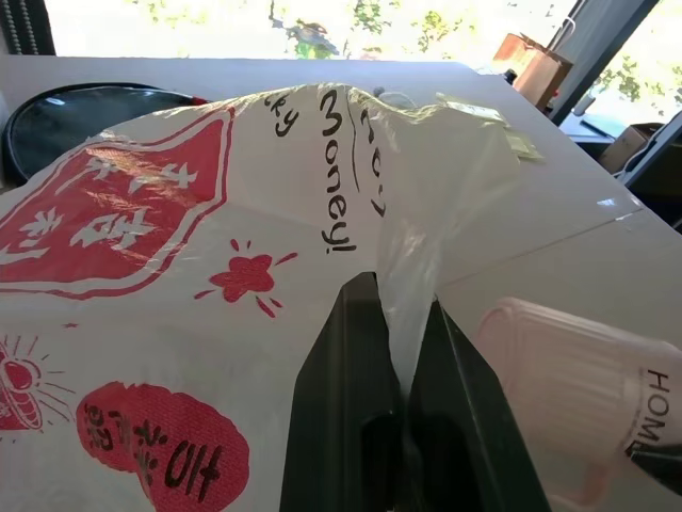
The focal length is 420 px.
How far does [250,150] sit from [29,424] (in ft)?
0.350

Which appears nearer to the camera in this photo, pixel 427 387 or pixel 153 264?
pixel 427 387

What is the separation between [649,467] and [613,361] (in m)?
0.057

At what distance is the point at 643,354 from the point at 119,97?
45.6 cm

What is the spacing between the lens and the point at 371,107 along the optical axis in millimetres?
108

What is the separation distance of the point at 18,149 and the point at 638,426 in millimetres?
444

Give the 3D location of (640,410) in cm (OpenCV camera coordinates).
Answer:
(15.4, 7.9, 21.1)

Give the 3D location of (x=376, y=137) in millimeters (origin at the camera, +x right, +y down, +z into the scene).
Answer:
(9, -29, 102)

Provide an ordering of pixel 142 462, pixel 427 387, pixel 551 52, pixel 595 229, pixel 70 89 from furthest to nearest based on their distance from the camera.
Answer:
1. pixel 551 52
2. pixel 595 229
3. pixel 70 89
4. pixel 142 462
5. pixel 427 387

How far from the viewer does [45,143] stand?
0.334 m

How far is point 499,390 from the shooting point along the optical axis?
0.061m

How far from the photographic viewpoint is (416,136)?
0.302 ft

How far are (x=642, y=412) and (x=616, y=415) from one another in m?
0.015

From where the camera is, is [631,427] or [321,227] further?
[631,427]

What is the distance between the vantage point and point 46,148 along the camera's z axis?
0.330 meters

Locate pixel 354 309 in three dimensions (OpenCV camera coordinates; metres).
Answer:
(0.003, 0.009, 0.070)

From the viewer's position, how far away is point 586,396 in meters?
0.208

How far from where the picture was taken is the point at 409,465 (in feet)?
0.198

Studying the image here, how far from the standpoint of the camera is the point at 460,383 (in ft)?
0.197

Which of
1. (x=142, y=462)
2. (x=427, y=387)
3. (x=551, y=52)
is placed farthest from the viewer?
(x=551, y=52)

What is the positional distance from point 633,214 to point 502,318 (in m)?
0.508

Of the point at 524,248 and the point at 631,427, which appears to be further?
the point at 524,248

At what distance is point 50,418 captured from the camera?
12.3cm
